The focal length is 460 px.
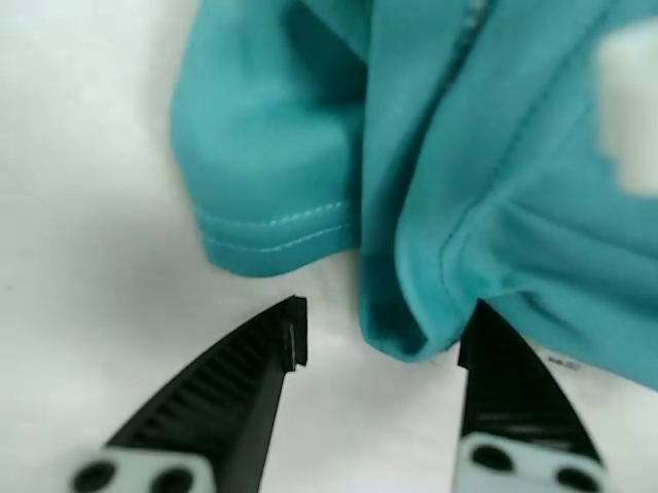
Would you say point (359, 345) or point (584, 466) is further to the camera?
point (359, 345)

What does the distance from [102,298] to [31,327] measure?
0.084 feet

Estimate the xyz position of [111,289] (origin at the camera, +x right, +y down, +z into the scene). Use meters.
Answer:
(-0.066, 0.013, 0.140)

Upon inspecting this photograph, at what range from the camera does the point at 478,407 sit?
89 mm

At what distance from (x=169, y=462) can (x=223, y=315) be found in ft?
0.239

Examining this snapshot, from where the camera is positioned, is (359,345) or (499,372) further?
(359,345)

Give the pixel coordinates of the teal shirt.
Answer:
(494,154)

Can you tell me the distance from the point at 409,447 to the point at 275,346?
90mm

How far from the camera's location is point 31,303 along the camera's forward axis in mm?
141

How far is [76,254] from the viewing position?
135mm

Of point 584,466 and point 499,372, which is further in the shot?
point 499,372

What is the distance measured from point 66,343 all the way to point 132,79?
8.7 cm

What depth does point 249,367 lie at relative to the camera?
0.338ft

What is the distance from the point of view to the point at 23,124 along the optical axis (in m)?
0.119

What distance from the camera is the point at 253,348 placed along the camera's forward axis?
4.30 inches

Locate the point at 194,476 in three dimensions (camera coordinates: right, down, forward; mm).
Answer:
(-21, 36, 73)

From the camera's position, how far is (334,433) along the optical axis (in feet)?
0.555

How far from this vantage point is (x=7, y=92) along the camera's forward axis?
11.5cm

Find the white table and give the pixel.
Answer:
(83, 205)
